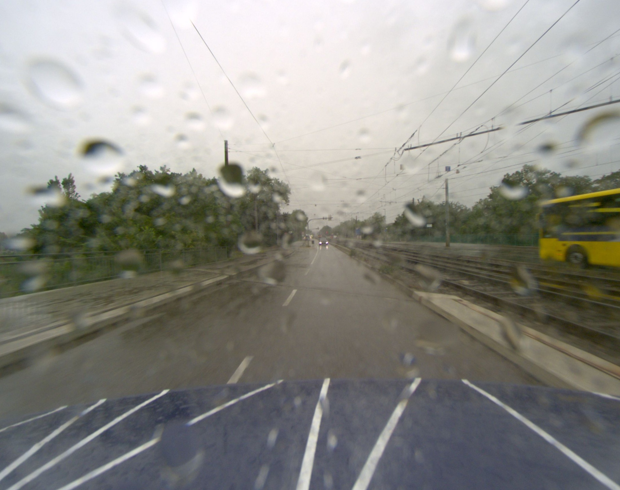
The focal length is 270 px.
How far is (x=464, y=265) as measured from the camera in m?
14.6

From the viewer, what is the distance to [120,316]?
625 cm

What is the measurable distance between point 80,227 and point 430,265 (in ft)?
81.7

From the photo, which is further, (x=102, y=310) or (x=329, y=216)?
(x=329, y=216)

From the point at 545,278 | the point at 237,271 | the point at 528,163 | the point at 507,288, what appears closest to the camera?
the point at 507,288

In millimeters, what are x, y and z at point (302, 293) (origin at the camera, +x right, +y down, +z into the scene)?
(-224, 1589, 8783)

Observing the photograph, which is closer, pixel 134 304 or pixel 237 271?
pixel 134 304

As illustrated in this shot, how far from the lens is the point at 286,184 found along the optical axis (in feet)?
215

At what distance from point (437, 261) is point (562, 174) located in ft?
161

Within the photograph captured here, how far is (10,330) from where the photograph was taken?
17.8ft

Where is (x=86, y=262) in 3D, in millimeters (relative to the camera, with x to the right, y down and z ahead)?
(-9629, 780, 12328)

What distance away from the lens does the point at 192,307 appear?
7653mm

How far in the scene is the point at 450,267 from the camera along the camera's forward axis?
12.2m

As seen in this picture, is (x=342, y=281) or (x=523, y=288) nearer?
(x=523, y=288)

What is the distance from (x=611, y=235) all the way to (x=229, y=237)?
926 inches

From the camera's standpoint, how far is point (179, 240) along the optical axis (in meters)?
21.5

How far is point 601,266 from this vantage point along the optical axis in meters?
9.22

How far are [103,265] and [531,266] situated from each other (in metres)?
19.4

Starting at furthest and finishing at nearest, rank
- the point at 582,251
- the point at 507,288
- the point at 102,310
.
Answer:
the point at 582,251 > the point at 507,288 > the point at 102,310

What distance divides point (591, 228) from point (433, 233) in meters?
53.5

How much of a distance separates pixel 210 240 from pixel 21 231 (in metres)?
13.5

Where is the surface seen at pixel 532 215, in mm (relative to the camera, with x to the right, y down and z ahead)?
(24977, -3329, 28417)

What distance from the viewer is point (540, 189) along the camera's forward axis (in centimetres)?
4609
